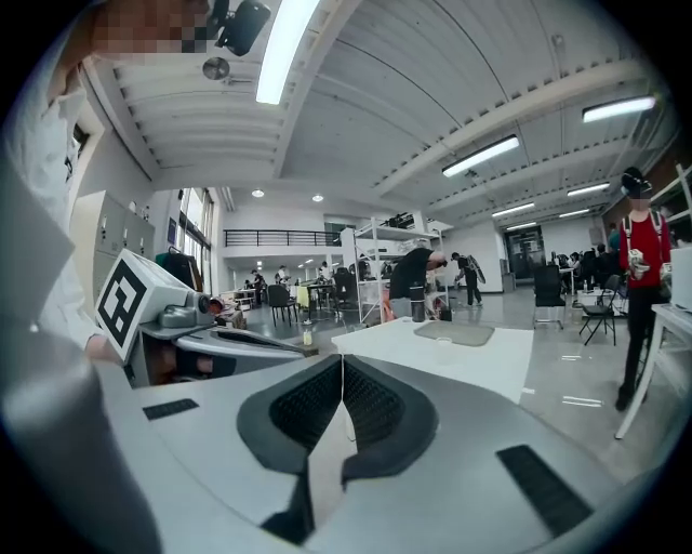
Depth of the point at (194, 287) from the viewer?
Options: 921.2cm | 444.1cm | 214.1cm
214.1cm
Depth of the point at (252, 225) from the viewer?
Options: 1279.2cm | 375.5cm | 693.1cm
693.1cm
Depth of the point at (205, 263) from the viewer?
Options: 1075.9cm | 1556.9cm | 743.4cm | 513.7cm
513.7cm
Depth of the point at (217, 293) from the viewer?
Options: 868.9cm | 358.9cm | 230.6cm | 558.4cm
558.4cm
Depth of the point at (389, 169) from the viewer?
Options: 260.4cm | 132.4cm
260.4cm
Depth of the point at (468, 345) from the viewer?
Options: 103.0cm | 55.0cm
55.0cm
